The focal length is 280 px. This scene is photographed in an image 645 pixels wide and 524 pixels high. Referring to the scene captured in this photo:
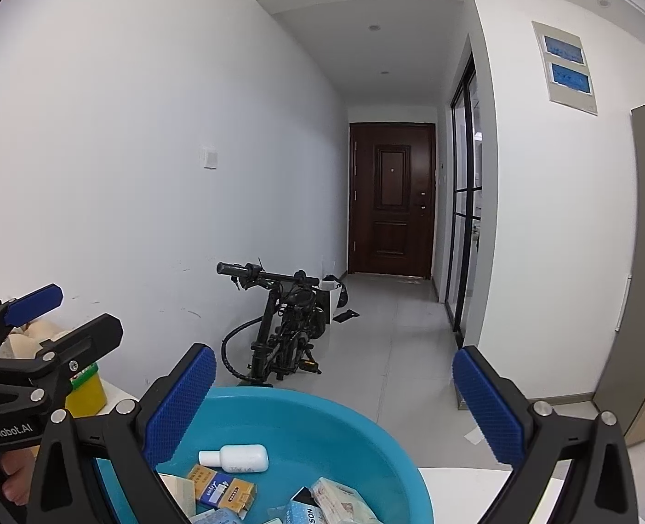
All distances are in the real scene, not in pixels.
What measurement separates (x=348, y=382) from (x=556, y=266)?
1.343 m

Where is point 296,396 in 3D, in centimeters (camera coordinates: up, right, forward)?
(-17.1, -3.4, 33.1)

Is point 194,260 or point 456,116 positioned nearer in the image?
point 194,260

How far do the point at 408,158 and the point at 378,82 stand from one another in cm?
118.1

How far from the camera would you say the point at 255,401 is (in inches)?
12.87

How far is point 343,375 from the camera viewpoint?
170.4 centimetres

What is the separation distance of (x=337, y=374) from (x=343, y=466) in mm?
1534

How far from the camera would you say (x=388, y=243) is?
3.853 metres

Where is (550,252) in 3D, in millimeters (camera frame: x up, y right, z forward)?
(50, 1050, 998)

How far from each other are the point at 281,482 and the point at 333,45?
268.6 centimetres

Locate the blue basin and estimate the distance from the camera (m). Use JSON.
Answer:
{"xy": [314, 410], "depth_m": 0.308}

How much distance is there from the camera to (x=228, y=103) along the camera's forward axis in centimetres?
118.5

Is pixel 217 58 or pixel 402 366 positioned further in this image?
pixel 402 366

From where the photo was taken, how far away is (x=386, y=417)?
130.3 centimetres

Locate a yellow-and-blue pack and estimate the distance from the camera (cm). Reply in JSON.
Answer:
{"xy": [223, 491], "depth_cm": 23.3}

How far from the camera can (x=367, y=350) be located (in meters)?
2.023

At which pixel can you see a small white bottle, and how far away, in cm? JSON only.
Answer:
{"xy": [235, 457], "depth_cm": 28.0}

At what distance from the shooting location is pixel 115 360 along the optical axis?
0.709 m

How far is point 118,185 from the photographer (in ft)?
2.318

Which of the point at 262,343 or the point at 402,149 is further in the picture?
the point at 402,149
